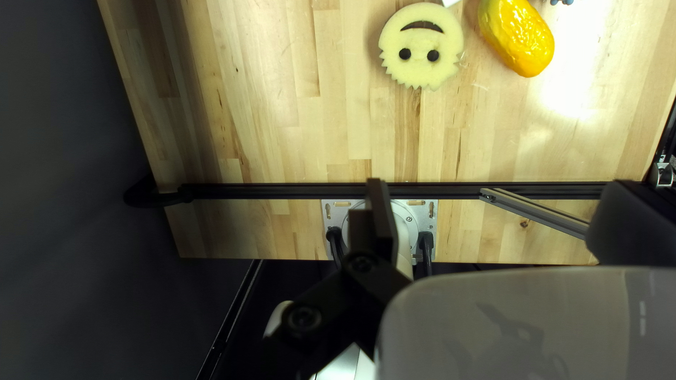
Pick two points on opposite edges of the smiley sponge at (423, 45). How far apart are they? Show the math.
Real span ~ 10.0 cm
Edge pixels: (379, 39), (461, 51)
Span in the image = sqrt((461 - 379)**2 + (51 - 39)**2) = 83 px
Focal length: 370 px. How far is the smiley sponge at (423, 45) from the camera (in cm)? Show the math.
Distance = focal length * real span / span in the image = 370 * 10.0 / 83 = 44.6 cm
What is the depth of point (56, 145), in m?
0.489
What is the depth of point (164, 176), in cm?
63.2
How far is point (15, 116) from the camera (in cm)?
43.8
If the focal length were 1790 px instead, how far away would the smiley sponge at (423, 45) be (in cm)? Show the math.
Distance = focal length * real span / span in the image = 1790 * 10.0 / 83 = 215.7 cm
